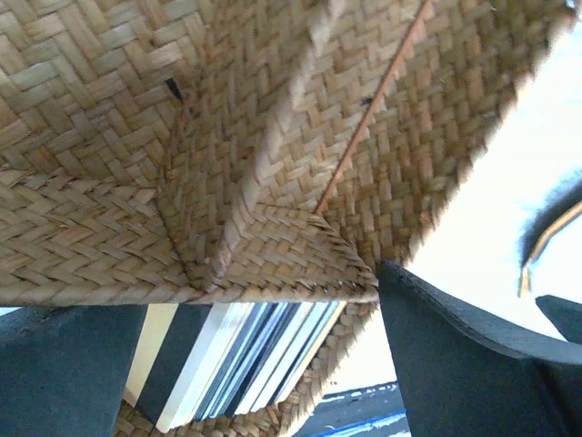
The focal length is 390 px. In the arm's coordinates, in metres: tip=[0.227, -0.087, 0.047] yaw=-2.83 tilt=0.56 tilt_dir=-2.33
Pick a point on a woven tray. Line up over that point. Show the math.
Woven tray: pixel (180, 150)
Spot straight below the gripper: (223, 213)
Offset right in the picture ~ -0.019 m
Offset up in the picture ~ 0.042 m
Picture right, in the arm's axes = (cos(yaw), sin(yaw)) = (cos(-2.83), sin(-2.83)) = (-0.952, -0.307)
Picture up, in the arm's axes = (-sin(yaw), cos(yaw)) = (0.307, -0.952)
Move = offset right * picture right + offset up * picture up = -0.019 * (-0.952, -0.307) + 0.042 * (0.307, -0.952) = (0.031, -0.034) m
Target = tip + move = (0.227, -0.087) + (0.031, -0.034) = (0.258, -0.121) m
Length of the move = sqrt(0.031**2 + (-0.034)**2) = 0.046 m
Lined up before the move (within 0.02 m)? 0.046 >= 0.02, so no
